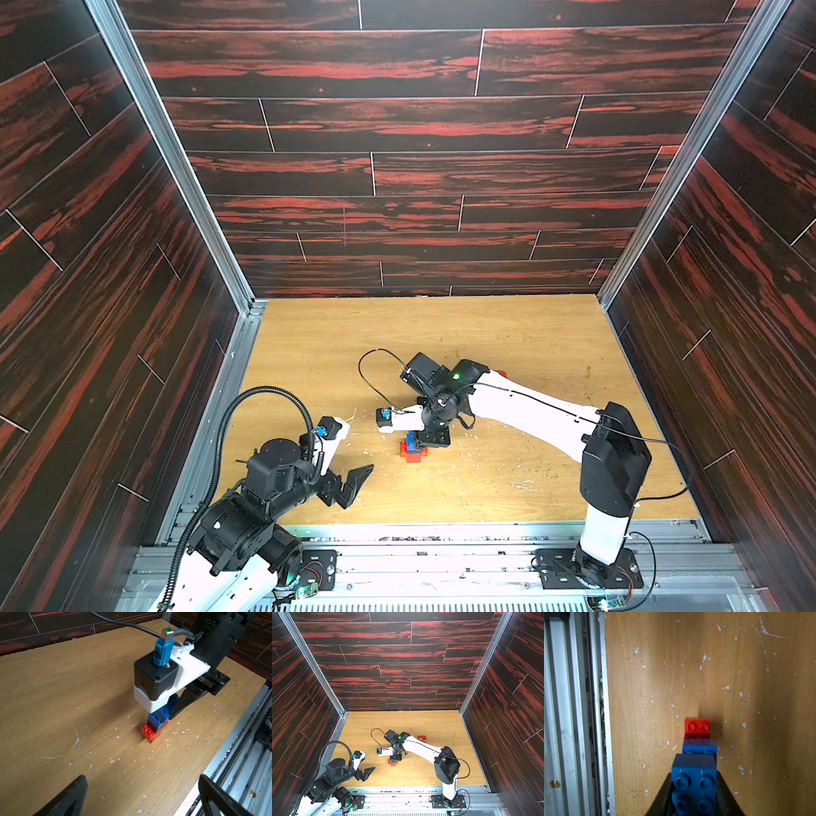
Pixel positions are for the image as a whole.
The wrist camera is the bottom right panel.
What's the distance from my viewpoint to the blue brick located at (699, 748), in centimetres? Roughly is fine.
10 centimetres from the camera.
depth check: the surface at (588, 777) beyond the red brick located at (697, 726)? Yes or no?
Yes
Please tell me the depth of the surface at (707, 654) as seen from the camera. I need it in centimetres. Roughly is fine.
18 centimetres from the camera.
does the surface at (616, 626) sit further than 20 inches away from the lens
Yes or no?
No
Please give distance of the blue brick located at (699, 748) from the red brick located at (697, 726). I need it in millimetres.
Close to 40 millimetres.
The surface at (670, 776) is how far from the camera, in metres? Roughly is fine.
Maybe 0.09 metres.
